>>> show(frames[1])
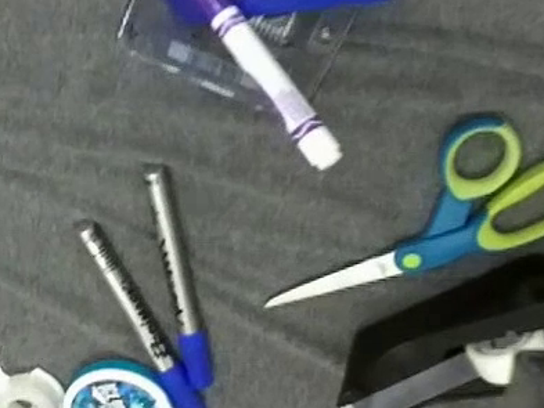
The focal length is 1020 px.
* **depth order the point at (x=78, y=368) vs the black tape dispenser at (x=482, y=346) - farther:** the point at (x=78, y=368)
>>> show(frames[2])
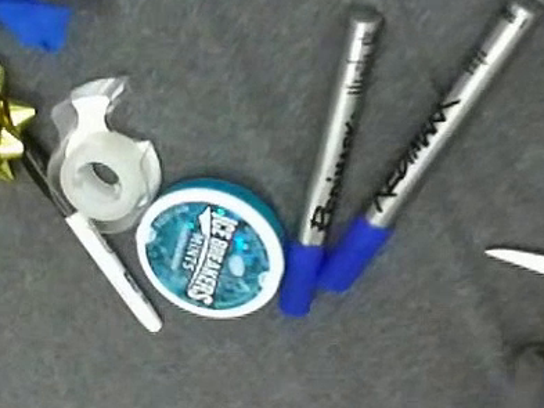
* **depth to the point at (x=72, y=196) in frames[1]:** 64.1 cm
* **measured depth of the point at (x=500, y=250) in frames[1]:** 64.0 cm
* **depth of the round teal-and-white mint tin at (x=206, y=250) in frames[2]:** 53.7 cm
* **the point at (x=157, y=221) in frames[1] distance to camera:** 63.7 cm
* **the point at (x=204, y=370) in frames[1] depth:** 68.2 cm
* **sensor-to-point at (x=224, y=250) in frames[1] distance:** 65.7 cm
